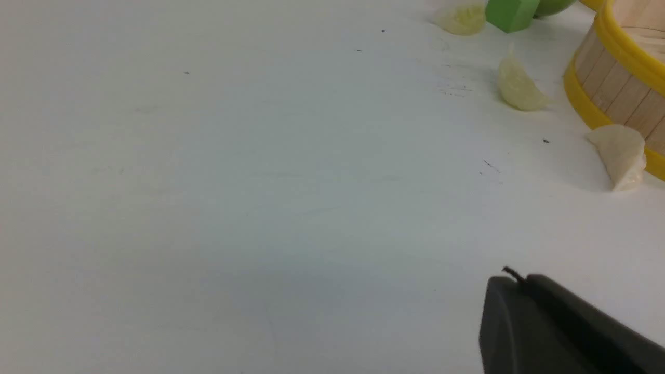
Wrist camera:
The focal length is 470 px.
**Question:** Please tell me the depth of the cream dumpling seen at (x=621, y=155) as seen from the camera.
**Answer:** 330 millimeters

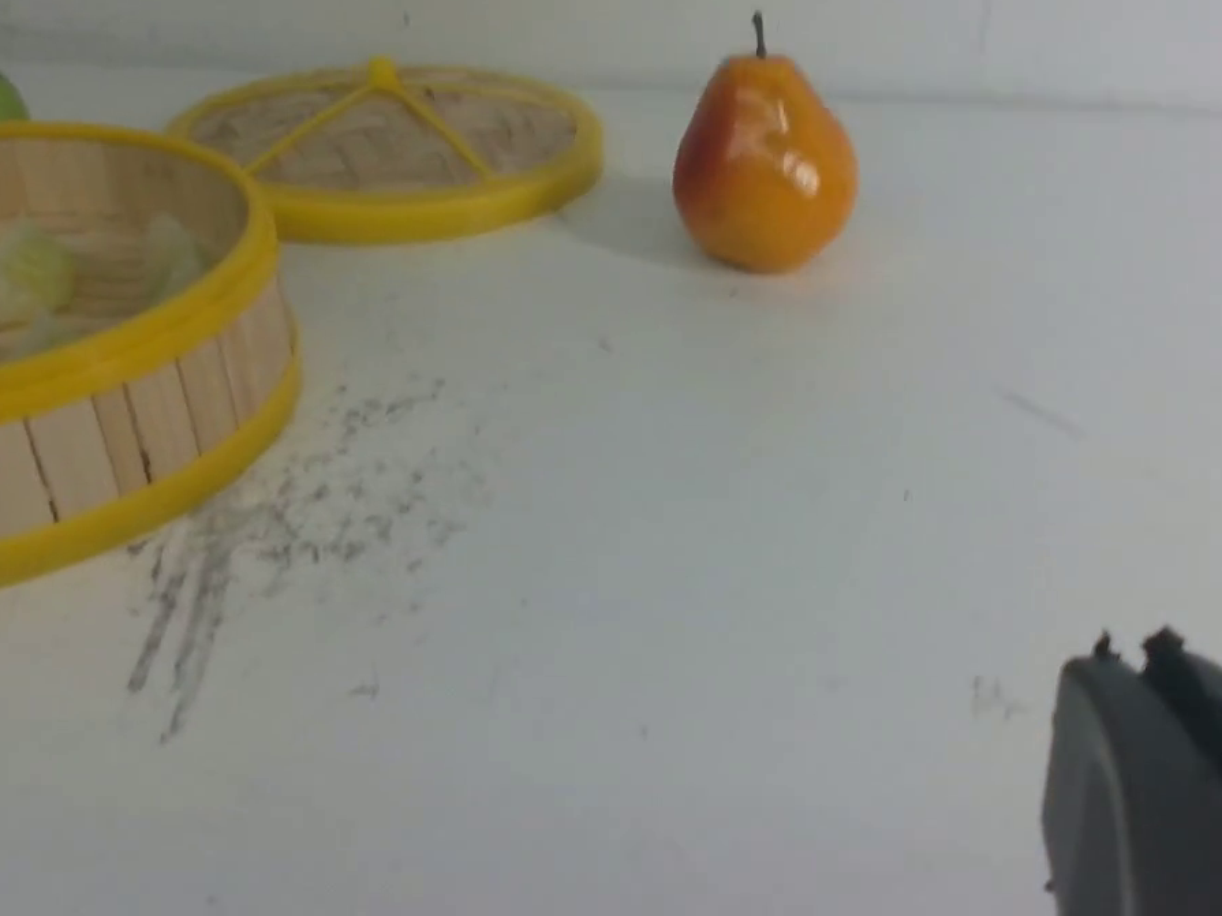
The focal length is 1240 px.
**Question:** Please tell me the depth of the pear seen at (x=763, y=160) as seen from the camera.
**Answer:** 484 millimeters

